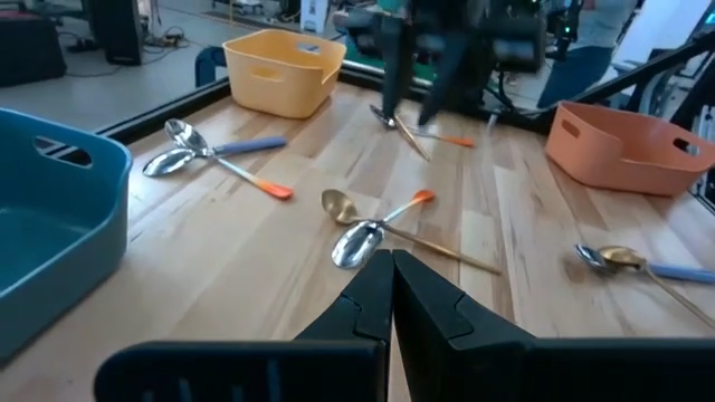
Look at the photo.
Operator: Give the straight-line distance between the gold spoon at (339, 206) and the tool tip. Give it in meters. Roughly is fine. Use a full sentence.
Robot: The gold spoon at (339, 206) sits 0.23 m from the gripper's fingertips.
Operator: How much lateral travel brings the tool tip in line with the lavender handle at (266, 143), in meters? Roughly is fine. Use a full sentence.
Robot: The lateral offset of the lavender handle at (266, 143) from the gripper fingertips is 0.12 m left.
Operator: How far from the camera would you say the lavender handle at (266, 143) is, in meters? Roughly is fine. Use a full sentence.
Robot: The range from the camera to the lavender handle at (266, 143) is 0.43 m.
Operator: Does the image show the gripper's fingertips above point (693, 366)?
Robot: Yes.
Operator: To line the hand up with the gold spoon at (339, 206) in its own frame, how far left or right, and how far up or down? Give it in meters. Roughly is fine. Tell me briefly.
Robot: Move 0.03 m left and 0.06 m down.
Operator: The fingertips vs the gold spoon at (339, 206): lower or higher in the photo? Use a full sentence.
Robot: In the photo, the fingertips appear lower than the gold spoon at (339, 206).
